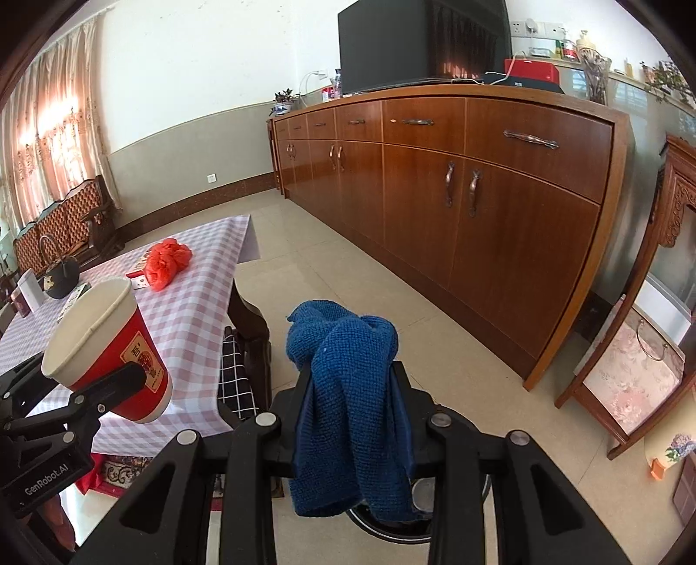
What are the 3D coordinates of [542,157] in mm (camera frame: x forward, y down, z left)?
(404, -308, -411)

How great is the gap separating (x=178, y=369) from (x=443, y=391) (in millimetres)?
669

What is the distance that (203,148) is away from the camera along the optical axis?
2030 millimetres

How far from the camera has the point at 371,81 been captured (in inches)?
42.24

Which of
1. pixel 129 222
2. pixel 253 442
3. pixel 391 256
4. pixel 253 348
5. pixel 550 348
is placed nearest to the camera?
pixel 253 442

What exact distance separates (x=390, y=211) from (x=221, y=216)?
1774 millimetres

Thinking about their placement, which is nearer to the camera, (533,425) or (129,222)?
(533,425)

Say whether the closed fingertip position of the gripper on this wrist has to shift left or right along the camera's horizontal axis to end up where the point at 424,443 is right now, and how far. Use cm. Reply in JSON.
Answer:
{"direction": "right", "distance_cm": 2.1}

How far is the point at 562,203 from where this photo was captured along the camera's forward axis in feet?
1.342

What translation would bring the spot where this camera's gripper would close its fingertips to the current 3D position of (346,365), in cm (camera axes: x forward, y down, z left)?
(-2.9, -1.1, 0.3)

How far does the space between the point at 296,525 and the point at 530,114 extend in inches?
40.93

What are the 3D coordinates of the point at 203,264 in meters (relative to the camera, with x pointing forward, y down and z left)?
(0.411, -0.061, 0.257)

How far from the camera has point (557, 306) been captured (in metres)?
0.505

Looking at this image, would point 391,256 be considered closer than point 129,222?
Yes

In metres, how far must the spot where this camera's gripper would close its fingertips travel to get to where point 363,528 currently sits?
0.305

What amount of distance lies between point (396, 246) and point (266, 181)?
213.8cm

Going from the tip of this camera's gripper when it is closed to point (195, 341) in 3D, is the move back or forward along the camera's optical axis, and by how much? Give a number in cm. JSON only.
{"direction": "forward", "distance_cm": 15.4}

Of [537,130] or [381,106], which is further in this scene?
[381,106]

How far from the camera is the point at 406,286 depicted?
3.609 feet

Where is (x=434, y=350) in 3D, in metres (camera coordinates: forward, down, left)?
(0.819, 0.164, -0.267)

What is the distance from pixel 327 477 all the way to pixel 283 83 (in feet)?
10.090

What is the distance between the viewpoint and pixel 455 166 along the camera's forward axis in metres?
0.639

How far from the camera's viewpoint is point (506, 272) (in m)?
0.627

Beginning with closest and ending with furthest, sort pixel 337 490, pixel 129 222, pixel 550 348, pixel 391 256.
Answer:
pixel 337 490 → pixel 550 348 → pixel 391 256 → pixel 129 222

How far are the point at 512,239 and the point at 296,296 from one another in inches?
32.72

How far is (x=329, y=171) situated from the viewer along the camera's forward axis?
1.318 metres

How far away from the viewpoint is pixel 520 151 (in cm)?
44.7
